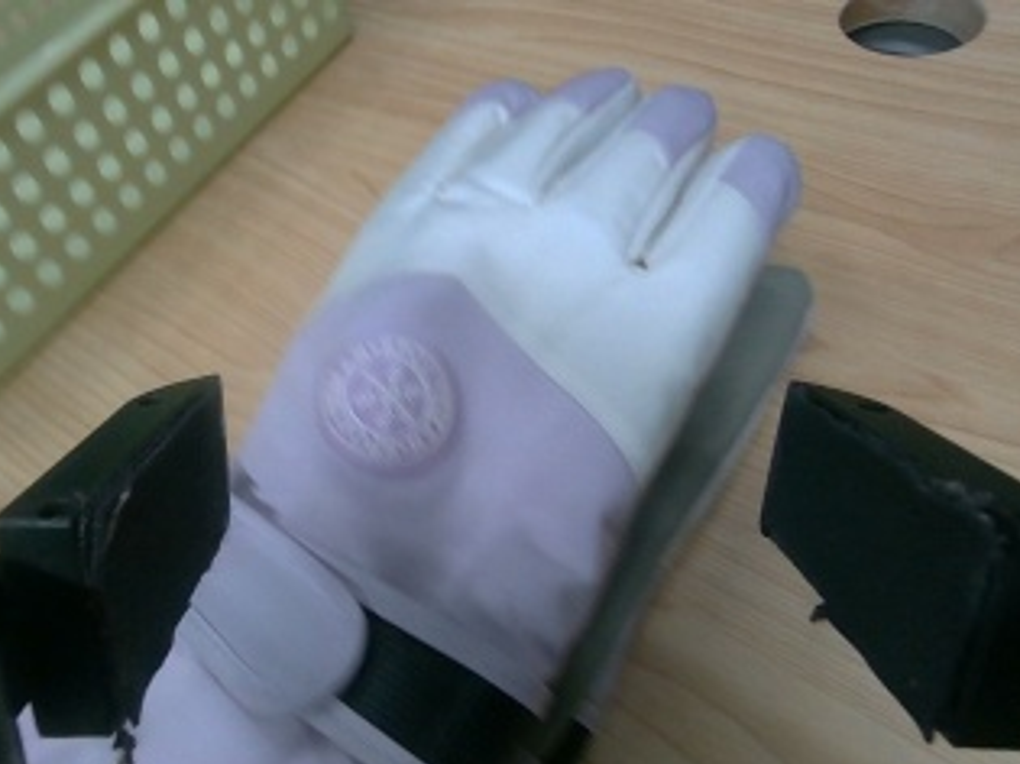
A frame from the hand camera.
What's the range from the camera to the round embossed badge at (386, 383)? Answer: approx. 0.144 meters
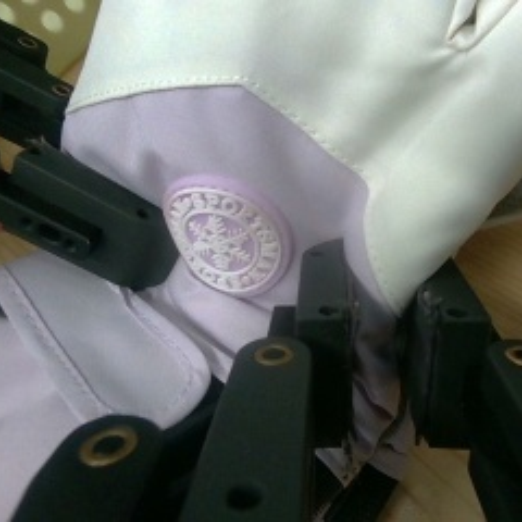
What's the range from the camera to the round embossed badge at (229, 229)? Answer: approx. 0.091 meters
